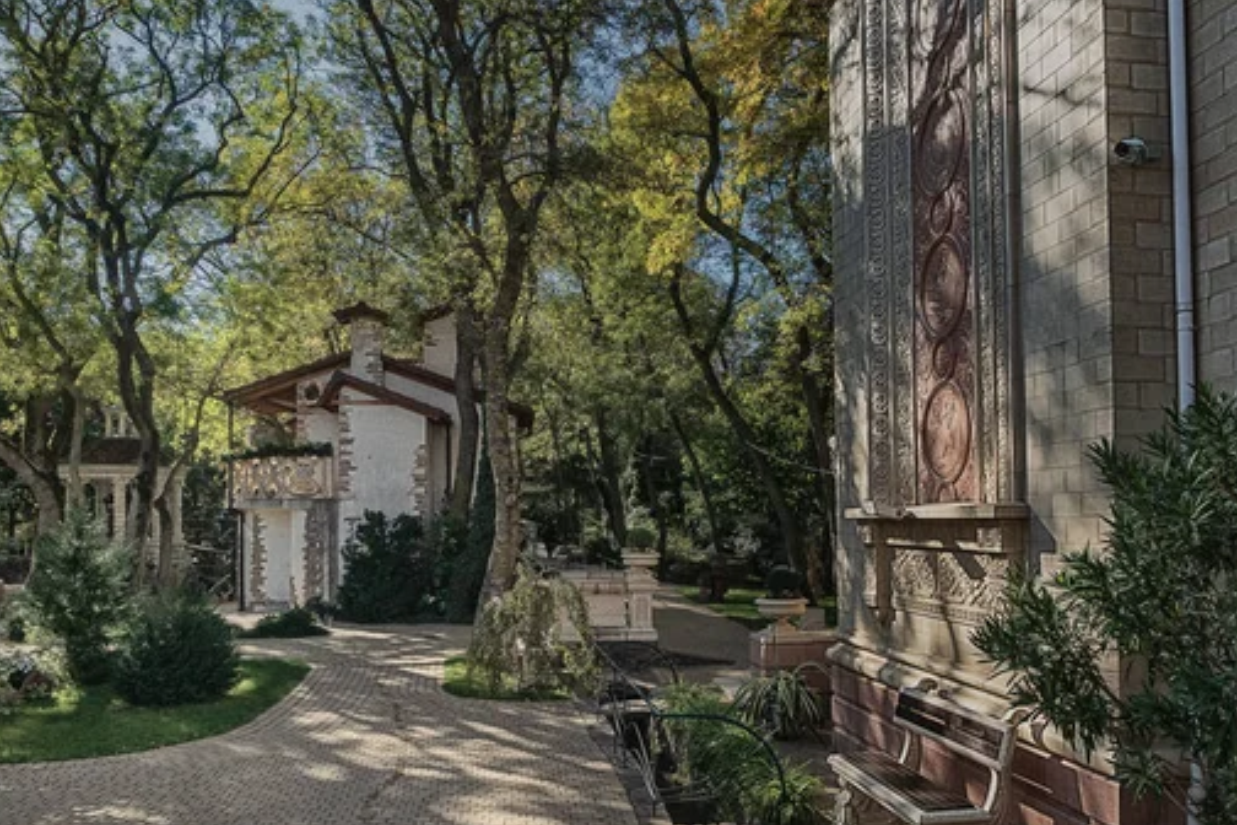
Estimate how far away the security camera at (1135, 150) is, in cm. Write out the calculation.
Edge pixels: (1114, 157), (1158, 154)
Real span ≈ 26.4 cm
Span in pixels = √((1158 - 1114)² + (157 - 154)²) = 44 px
Focal length ≈ 990 px
Distance = focal length · real span / span in pixels = 990 · 26.4 / 44 = 594.0 cm
